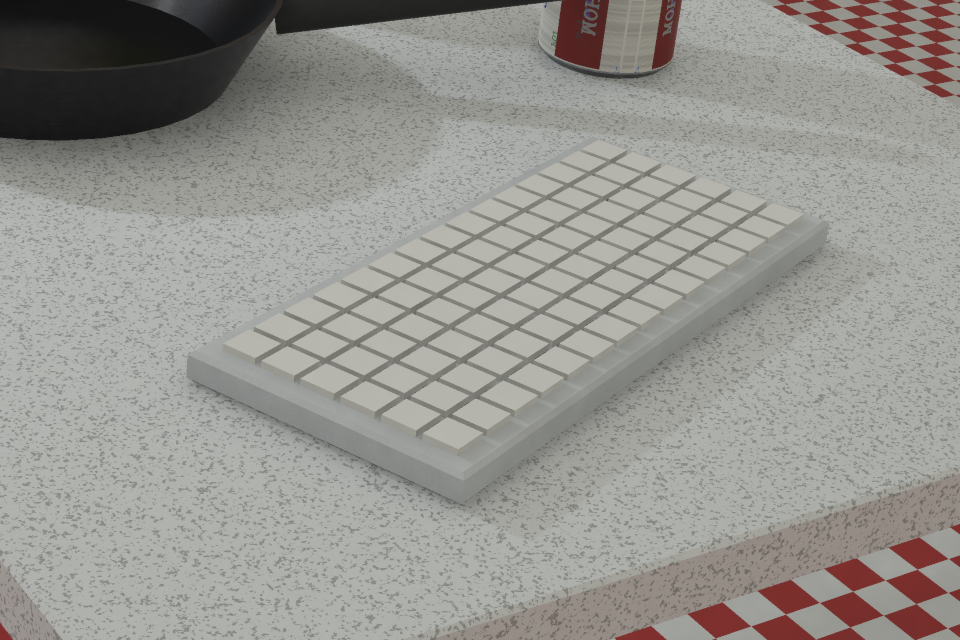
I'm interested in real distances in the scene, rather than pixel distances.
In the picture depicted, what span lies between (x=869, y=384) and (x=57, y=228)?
354mm

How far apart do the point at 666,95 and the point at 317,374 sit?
1.292 ft

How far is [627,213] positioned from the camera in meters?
1.021

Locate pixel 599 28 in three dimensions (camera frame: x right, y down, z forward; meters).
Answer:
(0.063, -0.153, 1.192)

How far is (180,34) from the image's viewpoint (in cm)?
118.6

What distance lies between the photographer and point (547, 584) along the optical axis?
0.788 m

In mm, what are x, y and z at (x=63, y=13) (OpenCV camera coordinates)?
(-219, -161, 1194)

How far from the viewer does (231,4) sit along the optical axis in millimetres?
1182

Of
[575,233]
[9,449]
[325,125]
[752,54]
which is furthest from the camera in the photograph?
[752,54]

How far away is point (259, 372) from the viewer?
86.7 cm

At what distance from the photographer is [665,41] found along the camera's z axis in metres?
1.209

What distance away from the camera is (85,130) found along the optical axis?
1062 millimetres

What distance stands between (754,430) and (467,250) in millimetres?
155

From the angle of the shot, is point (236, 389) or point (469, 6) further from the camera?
point (469, 6)

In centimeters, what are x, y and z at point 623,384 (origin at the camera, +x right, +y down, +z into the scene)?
(5.8, 2.6, 91.0)

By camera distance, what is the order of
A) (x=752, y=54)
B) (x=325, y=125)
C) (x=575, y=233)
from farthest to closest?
(x=752, y=54) > (x=325, y=125) > (x=575, y=233)

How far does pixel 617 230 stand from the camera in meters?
1.005

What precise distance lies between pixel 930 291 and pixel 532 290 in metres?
0.198

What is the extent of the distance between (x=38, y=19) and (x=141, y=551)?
482mm

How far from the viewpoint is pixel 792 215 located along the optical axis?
3.408 feet

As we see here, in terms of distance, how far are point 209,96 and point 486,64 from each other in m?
0.172

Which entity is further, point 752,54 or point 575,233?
point 752,54

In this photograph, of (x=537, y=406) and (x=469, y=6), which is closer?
(x=537, y=406)
